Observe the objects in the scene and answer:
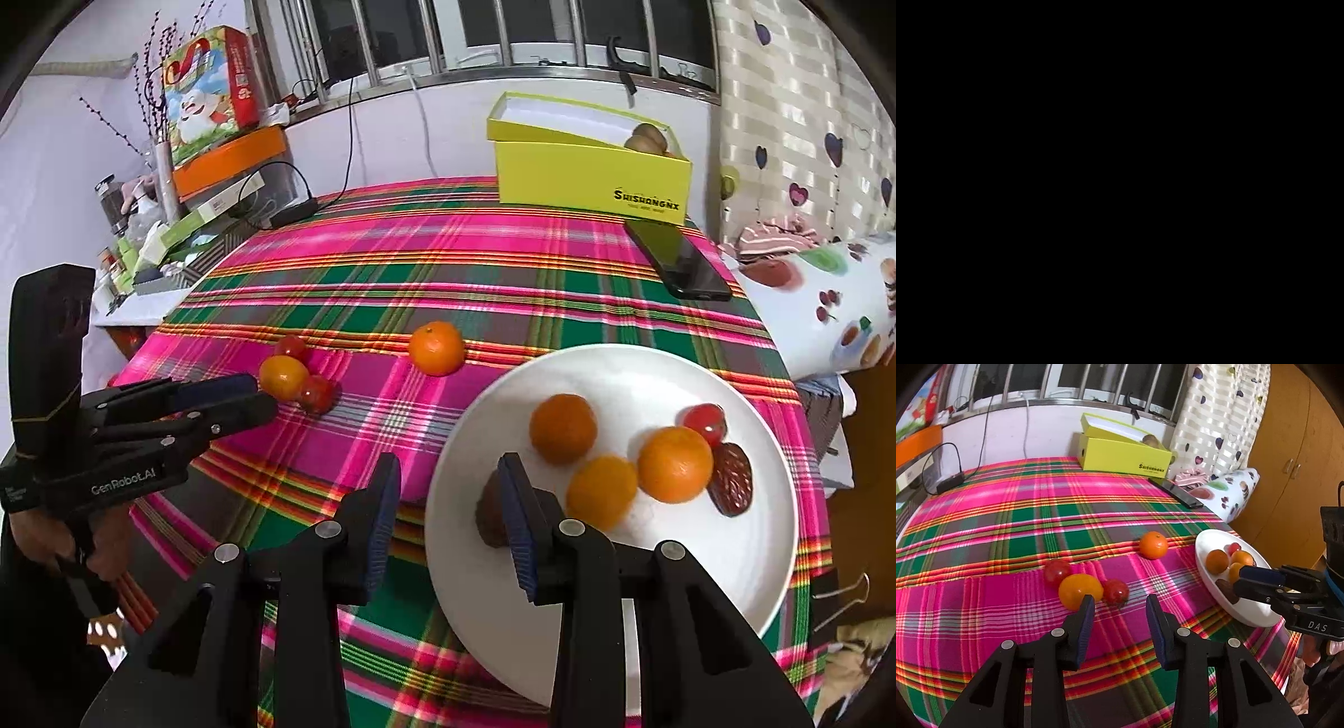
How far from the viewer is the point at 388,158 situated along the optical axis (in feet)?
2.085

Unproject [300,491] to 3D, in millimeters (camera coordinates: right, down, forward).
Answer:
(-86, 69, 186)

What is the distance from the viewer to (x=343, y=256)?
394mm

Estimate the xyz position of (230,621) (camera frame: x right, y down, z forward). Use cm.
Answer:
(-4.2, 4.8, 4.5)

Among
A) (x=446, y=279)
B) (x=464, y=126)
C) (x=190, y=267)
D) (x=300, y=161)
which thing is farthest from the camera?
(x=300, y=161)

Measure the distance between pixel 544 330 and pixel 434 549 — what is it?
0.177 metres

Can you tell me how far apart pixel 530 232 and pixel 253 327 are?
12.89 inches

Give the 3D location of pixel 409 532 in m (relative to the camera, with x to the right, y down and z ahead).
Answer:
(-0.018, 0.079, 0.161)

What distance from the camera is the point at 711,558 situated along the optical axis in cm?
11.2

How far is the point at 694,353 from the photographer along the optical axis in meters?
0.207

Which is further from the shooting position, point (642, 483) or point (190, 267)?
point (190, 267)

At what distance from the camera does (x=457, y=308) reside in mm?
281

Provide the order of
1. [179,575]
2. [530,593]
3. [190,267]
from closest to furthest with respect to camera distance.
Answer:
[530,593], [179,575], [190,267]

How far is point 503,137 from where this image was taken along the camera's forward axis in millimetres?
370

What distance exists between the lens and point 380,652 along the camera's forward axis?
4.66 inches

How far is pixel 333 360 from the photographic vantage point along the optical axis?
26.0cm

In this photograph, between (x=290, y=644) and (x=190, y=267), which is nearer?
(x=290, y=644)

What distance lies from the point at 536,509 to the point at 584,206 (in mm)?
444

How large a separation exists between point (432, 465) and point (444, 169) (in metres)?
0.653

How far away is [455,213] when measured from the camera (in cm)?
44.0

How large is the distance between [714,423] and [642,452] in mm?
53

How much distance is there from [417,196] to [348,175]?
0.293 metres

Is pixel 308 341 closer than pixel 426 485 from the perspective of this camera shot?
No
